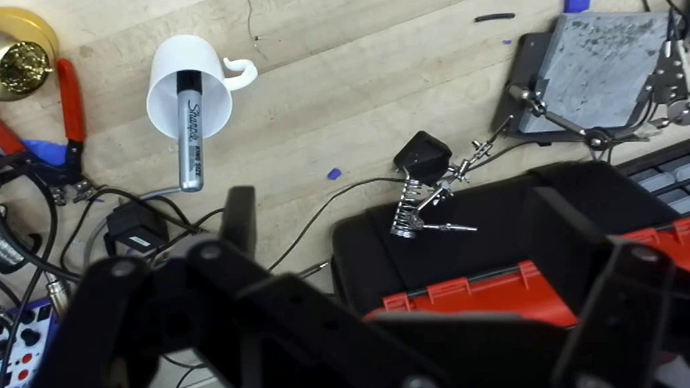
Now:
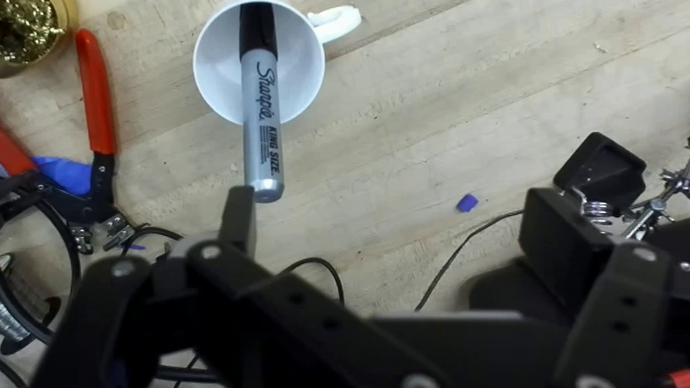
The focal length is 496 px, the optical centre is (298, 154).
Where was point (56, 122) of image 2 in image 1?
[39, 116]
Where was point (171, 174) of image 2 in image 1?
[124, 152]
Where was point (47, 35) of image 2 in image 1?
[42, 73]
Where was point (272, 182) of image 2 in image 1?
[195, 182]
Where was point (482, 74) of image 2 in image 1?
[346, 93]
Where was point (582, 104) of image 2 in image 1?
[412, 113]
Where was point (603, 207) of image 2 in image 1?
[416, 183]
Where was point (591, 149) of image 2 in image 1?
[418, 142]
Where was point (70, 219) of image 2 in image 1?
[49, 182]
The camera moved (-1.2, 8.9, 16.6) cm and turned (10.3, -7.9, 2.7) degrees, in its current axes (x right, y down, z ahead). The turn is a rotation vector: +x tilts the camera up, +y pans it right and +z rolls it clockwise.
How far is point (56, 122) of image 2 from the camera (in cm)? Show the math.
In image 1: (39, 116)
Lens distortion: small
With the camera's turn undone = (39, 116) rotated by (-10.3, 7.9, -2.7) degrees = (121, 215)
Disparity in y = 215 - 122 = 93 px
Pixels from centre = 215 - 154 = 61 px
Depth = (focal length · move down - pixels from centre · move ahead) / disparity = (496 · 8.9 - 61 · 16.6) / 93 = (4414.4 - 1012.6) / 93 = 3401.8 / 93 = 36.6 cm
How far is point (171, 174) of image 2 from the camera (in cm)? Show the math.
In image 1: (124, 152)
Lens distortion: small
With the camera's turn undone = (124, 152) rotated by (-10.3, 7.9, -2.7) degrees = (198, 247)
Disparity in y = 247 - 174 = 73 px
Pixels from centre = 247 - 154 = 93 px
Depth = (focal length · move down - pixels from centre · move ahead) / disparity = (496 · 8.9 - 93 · 16.6) / 73 = (4414.4 - 1543.8) / 73 = 2870.6 / 73 = 39.3 cm
